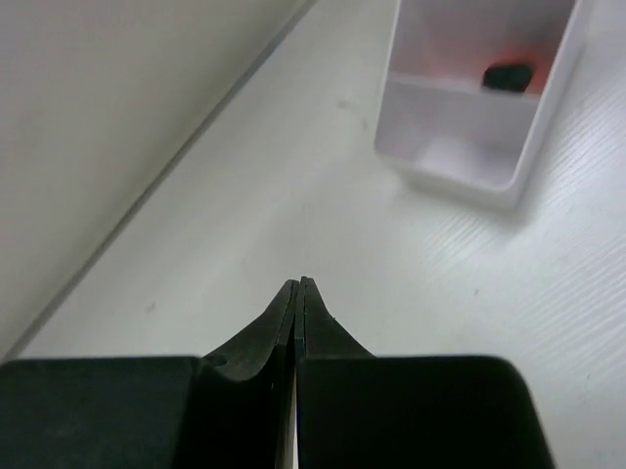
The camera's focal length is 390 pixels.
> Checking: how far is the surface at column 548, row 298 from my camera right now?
26.6 cm
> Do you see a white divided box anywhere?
yep
